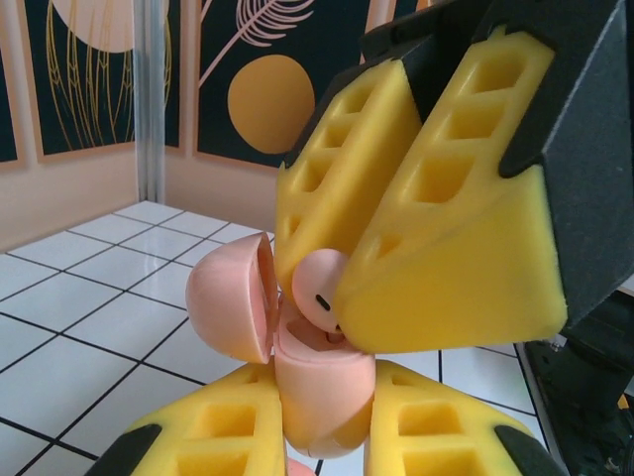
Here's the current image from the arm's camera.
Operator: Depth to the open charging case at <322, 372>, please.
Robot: roughly 7 centimetres
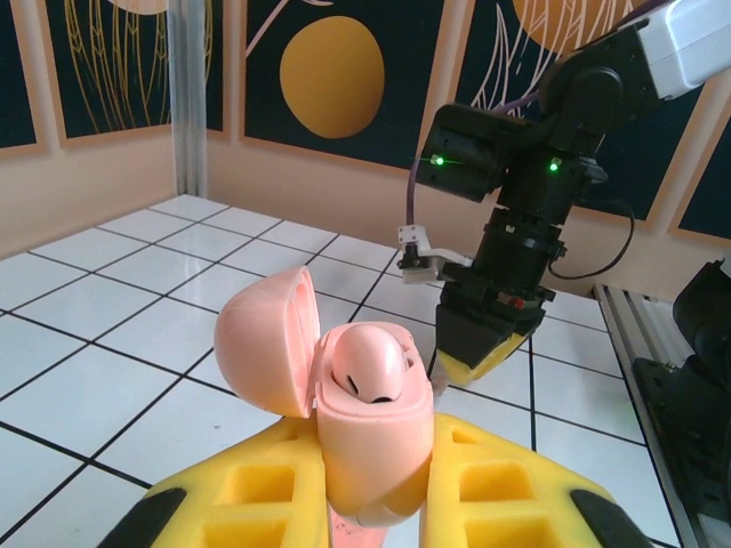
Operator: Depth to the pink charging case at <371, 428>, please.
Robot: roughly 7 centimetres
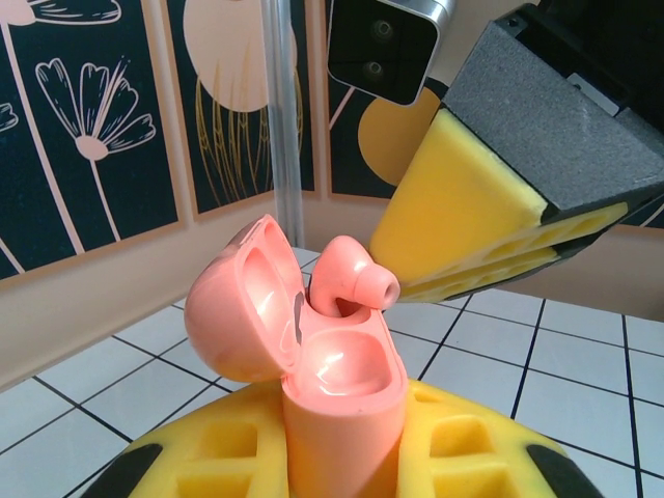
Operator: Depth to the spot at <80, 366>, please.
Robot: roughly 50 centimetres
